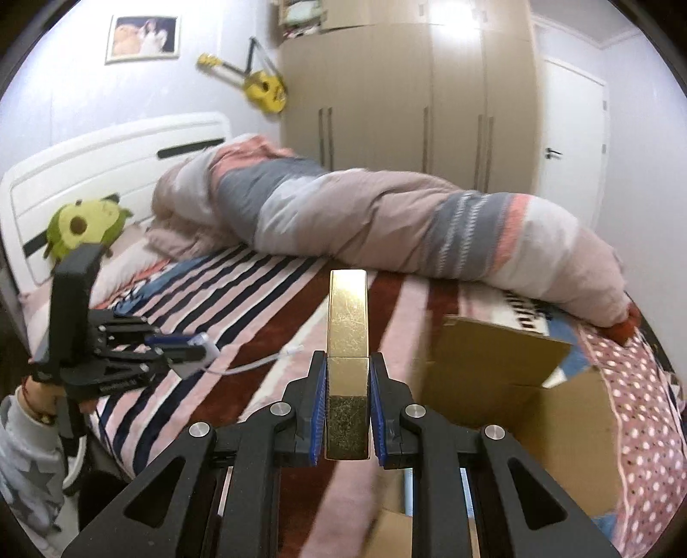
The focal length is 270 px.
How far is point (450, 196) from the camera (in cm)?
52.9
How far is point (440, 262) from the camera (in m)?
0.54
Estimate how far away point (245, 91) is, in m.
1.46
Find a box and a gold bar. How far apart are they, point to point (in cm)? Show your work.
Box: at (537, 386), depth ≈ 20.2 cm
Gold bar: at (348, 344), depth ≈ 11.0 cm
Difference across the image ≈ 20.9 cm
Depth difference = 20.2 − 11.0 = 9.2 cm
Total distance = √(difference across the image² + depth difference²) = √(20.9² + 9.2²) = 22.8 cm
